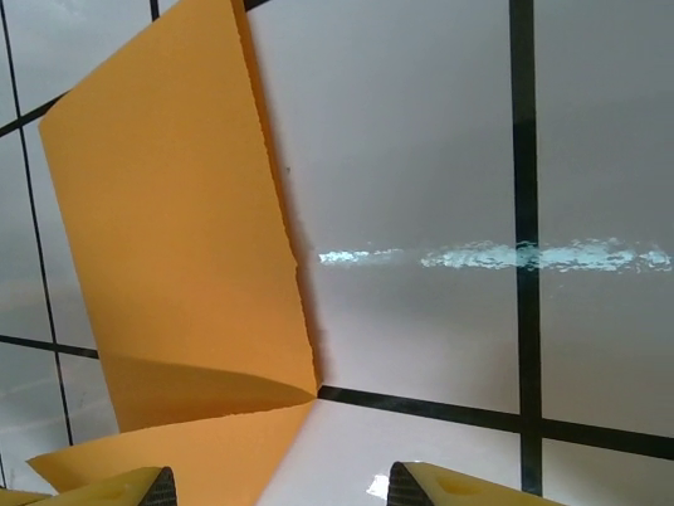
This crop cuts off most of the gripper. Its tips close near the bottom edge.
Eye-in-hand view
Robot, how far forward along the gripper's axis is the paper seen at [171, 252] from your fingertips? ~8.3 cm
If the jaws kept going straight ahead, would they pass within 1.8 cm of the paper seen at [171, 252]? Nope
